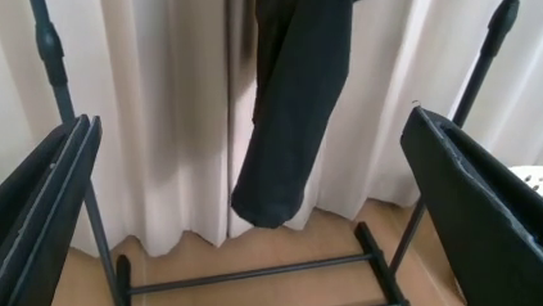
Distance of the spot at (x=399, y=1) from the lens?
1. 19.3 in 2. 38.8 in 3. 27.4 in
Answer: 2
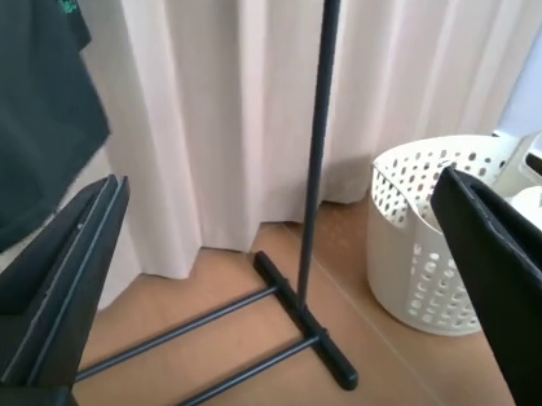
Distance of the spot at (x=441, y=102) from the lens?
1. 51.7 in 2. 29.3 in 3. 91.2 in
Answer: 1
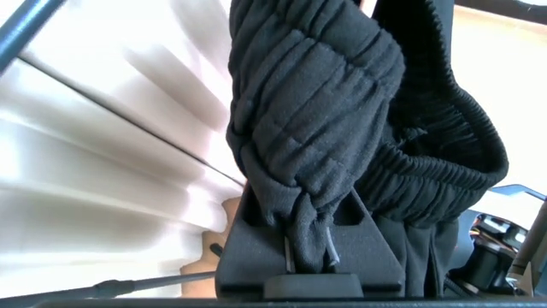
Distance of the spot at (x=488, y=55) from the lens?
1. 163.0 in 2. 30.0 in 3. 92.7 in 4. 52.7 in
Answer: 4
